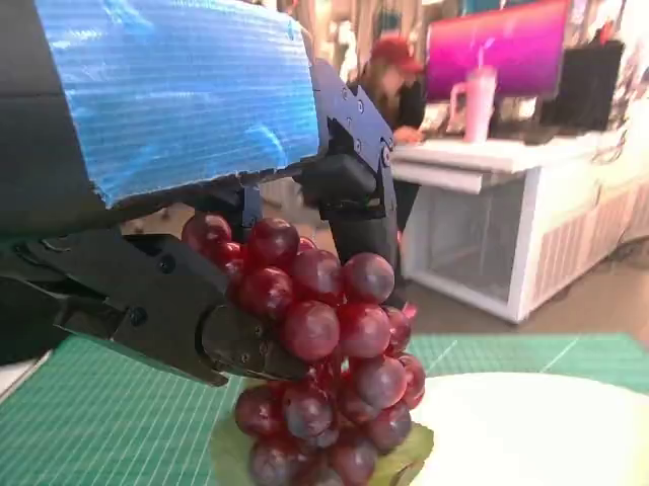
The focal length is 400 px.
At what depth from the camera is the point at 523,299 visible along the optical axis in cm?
170.8

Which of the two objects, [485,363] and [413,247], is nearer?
[485,363]

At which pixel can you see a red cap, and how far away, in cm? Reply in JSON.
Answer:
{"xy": [392, 53], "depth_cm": 164.4}

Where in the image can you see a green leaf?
[401, 455]

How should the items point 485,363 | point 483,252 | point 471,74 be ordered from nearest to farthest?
1. point 485,363
2. point 471,74
3. point 483,252

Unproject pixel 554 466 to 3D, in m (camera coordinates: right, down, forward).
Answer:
(0.149, 0.143, 0.254)

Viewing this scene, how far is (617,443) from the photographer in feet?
0.822

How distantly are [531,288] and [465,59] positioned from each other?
103.6cm

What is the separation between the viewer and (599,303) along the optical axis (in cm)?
184.4

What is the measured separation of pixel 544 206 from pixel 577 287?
2.302 ft

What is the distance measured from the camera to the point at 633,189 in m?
2.172

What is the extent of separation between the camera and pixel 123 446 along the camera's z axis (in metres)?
0.296

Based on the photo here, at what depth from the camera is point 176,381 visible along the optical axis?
36.3 centimetres

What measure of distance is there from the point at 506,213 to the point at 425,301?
60.4 cm

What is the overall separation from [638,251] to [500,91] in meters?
1.516

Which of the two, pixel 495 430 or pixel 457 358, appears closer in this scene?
pixel 495 430

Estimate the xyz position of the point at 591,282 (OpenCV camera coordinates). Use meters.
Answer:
(1.379, 0.193, 2.024)

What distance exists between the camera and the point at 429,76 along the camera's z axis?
72.22 inches

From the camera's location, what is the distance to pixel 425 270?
7.301ft
